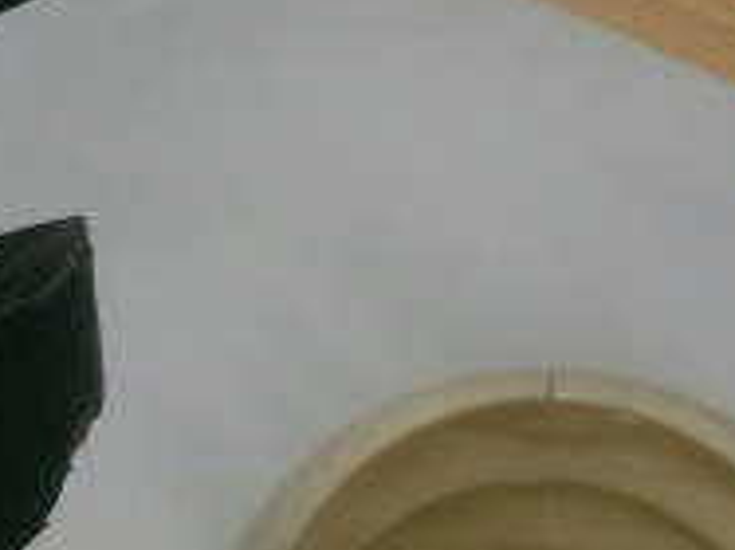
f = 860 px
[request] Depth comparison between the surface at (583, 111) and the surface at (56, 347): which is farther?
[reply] surface at (583, 111)
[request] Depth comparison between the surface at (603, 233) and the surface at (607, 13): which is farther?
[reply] surface at (607, 13)
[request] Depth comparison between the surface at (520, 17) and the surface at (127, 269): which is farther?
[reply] surface at (520, 17)
